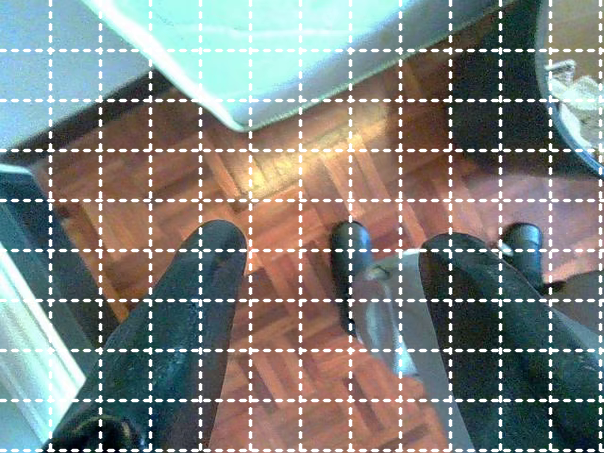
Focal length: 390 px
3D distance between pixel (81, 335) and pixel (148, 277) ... 13.2 cm
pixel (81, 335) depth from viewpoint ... 57.5 cm
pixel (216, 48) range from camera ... 27.0 cm
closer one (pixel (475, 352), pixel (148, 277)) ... pixel (475, 352)
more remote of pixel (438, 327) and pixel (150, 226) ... pixel (150, 226)
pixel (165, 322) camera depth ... 6.2 cm
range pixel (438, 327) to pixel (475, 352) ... 2.1 cm
